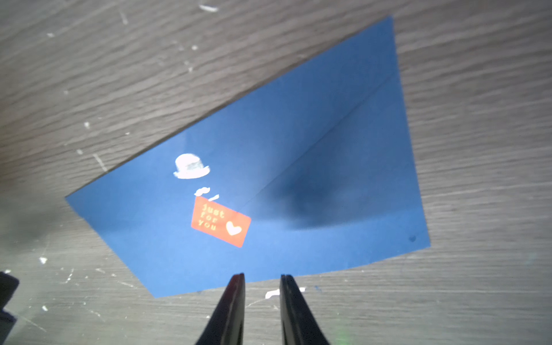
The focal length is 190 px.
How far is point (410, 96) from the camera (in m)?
0.078
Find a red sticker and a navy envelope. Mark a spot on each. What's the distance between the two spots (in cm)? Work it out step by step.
Red sticker: at (220, 221), depth: about 12.7 cm
Navy envelope: at (313, 134), depth: about 9.2 cm
Offset across the image: about 7.0 cm
Depth offset = 12.7 - 9.2 = 3.5 cm
Distance = sqrt(offset across the image^2 + depth offset^2) = sqrt(7.0^2 + 3.5^2) = 7.8 cm
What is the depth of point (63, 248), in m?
0.176
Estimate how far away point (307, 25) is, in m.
0.075
